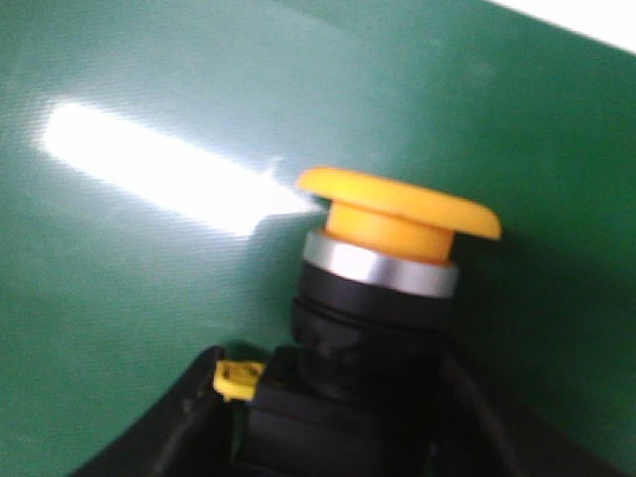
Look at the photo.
The z-distance from the camera to the point at [71, 391] is 4.8 in.
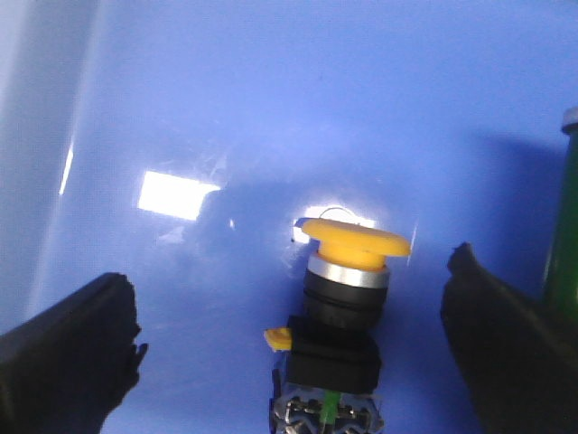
The z-distance from the camera to the point at [214, 263] is 6.5 in.
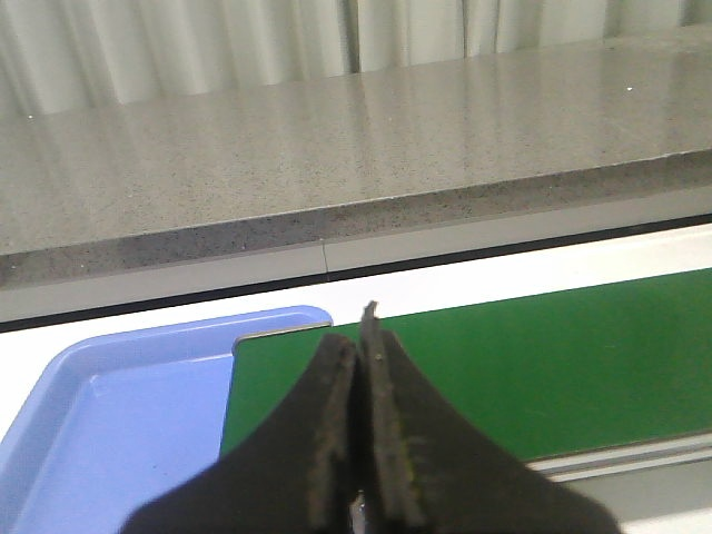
The z-distance from the camera to the point at [352, 267] is 24.3 in.
